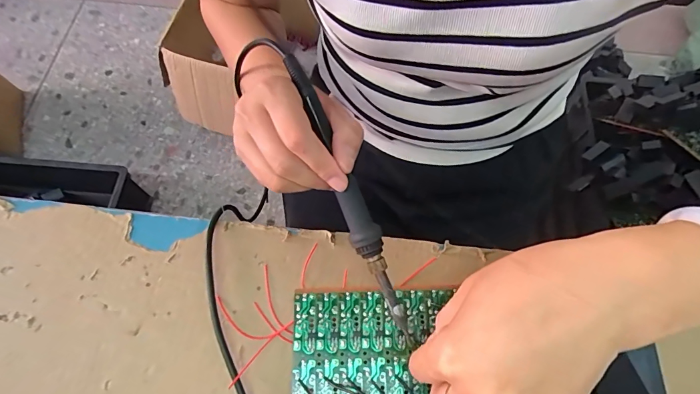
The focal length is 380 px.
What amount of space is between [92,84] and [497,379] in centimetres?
149.6

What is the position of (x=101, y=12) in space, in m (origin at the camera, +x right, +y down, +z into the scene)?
(-0.902, -0.671, 1.393)

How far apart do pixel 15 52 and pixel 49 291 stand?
1.515 meters

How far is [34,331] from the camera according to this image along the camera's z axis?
27.8 cm

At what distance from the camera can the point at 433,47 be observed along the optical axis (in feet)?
0.899

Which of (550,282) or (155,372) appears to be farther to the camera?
(155,372)

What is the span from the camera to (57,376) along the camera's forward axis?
0.877 feet

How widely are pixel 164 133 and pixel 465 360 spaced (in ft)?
4.104

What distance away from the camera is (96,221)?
31.1 cm

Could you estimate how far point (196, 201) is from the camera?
1103 mm

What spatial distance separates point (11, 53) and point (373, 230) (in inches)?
65.83

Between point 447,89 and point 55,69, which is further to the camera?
point 55,69

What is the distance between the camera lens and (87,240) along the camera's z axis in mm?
304

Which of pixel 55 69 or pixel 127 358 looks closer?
pixel 127 358

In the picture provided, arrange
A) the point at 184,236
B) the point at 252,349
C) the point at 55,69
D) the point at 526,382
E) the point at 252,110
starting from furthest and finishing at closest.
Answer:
the point at 55,69 > the point at 184,236 > the point at 252,349 > the point at 252,110 > the point at 526,382

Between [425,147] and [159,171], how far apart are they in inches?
39.27

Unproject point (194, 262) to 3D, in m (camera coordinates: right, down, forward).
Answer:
(-0.122, 0.051, 0.302)

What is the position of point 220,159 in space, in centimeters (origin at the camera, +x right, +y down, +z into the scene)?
(-39.2, -11.2, 116.3)

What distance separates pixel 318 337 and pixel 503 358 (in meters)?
0.136

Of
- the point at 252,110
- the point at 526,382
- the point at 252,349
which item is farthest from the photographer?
the point at 252,349

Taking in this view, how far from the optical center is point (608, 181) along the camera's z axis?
74.7 cm

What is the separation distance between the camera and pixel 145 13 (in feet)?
4.672

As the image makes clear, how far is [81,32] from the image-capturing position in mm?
1354
